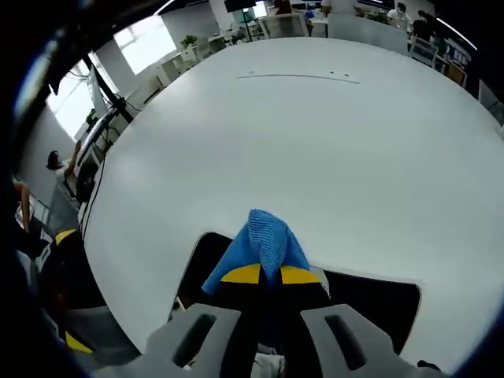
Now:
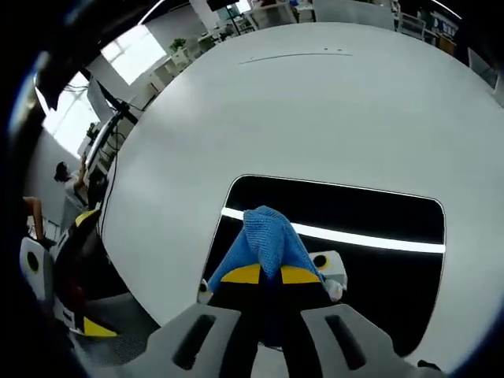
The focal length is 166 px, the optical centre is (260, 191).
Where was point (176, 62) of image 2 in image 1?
[184, 59]
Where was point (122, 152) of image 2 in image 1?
[111, 154]
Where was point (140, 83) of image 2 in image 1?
[146, 75]
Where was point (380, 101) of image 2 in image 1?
[389, 153]
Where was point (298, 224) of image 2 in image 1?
hidden
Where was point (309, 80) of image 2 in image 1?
[310, 113]
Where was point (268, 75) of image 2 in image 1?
[266, 98]
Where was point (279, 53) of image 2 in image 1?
[283, 71]
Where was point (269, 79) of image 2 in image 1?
[266, 104]
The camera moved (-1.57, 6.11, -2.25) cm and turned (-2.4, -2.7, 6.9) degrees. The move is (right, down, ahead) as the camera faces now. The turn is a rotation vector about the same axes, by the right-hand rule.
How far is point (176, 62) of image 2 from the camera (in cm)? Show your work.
Match in image 1: (184, 59)
Lens distortion: too large to triangulate
Depth by eye ≈ 252.2 cm
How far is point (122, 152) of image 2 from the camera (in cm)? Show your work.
Match in image 1: (111, 154)
Lens distortion: too large to triangulate
Depth by eye ≈ 44.6 cm
